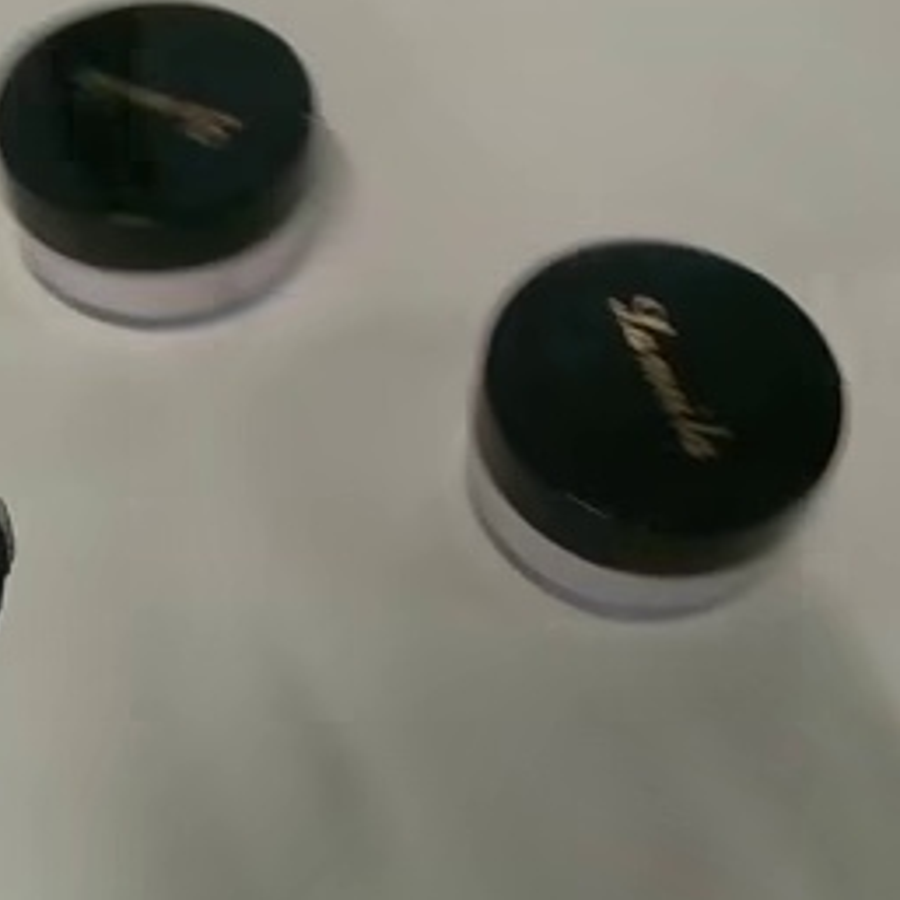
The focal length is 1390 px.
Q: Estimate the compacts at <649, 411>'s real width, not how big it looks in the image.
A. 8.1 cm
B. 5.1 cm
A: B
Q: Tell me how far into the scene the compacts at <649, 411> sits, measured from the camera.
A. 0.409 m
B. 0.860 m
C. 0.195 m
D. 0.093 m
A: C
